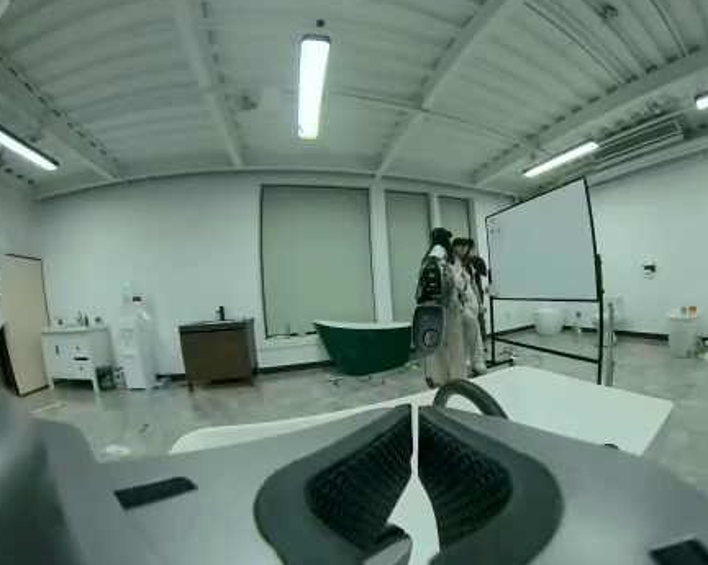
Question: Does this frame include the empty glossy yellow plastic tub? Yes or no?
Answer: No

